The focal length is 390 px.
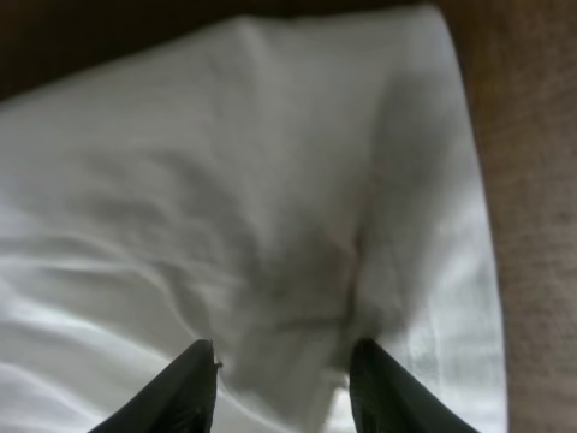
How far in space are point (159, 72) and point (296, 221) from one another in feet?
0.143

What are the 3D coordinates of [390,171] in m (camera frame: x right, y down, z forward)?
(0.020, -0.009, 0.076)

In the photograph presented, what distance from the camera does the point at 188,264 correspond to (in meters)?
0.104

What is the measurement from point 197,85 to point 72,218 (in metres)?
0.060

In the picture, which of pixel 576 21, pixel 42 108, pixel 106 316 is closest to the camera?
pixel 576 21

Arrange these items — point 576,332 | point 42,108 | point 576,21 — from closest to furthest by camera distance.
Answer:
point 576,21
point 576,332
point 42,108

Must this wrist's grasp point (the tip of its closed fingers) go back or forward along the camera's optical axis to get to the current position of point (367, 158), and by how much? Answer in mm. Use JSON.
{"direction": "back", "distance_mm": 18}

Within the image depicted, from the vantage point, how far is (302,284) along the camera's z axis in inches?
3.71

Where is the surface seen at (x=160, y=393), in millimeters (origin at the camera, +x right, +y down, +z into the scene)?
(-22, 30, 65)

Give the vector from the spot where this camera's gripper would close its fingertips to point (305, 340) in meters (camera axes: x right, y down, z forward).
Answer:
(0.006, -0.002, 0.006)

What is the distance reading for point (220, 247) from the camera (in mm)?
98

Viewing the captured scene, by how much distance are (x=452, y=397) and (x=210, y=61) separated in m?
0.094

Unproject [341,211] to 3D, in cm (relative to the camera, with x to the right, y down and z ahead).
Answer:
(1.1, -0.1, 8.3)

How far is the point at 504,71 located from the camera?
6.3 cm

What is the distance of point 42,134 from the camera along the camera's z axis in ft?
0.333

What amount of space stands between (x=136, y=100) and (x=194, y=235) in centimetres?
3.5

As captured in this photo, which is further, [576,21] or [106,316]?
[106,316]

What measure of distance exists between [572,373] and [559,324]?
1.3cm

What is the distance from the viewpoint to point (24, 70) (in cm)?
9.5

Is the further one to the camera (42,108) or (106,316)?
(106,316)

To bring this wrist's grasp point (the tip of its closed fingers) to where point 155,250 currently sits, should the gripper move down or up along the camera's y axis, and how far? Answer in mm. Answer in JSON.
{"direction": "up", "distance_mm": 25}

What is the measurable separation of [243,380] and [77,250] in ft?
0.207

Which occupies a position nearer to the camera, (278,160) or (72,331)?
(278,160)

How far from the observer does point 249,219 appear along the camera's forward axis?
9.1cm

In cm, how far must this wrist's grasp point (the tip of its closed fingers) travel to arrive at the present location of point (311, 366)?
1.2

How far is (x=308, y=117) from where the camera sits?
76mm

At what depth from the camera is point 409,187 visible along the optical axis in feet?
0.250
